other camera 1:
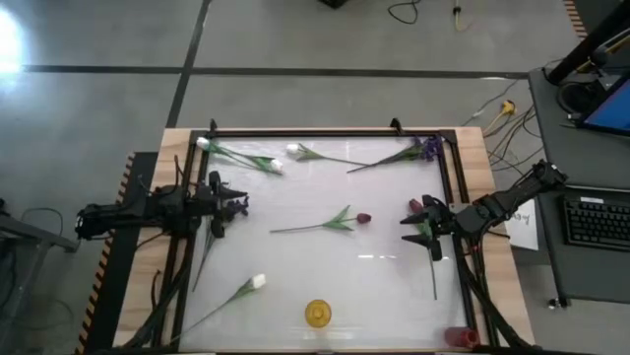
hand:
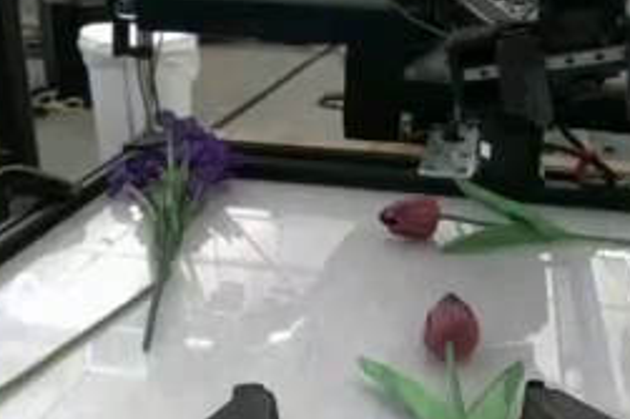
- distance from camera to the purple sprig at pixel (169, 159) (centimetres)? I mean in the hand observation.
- 72.8 cm
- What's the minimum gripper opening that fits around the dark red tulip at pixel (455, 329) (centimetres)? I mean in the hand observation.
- 3.7 cm
